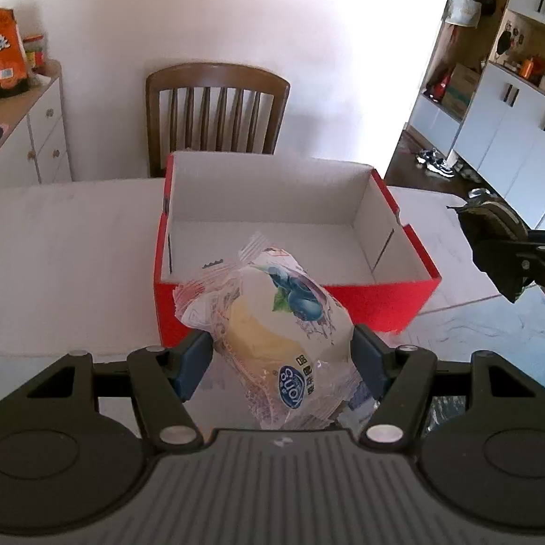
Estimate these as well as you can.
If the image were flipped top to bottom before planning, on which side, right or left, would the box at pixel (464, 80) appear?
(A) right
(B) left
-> (A)
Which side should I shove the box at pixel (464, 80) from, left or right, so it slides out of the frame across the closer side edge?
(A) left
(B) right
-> (A)
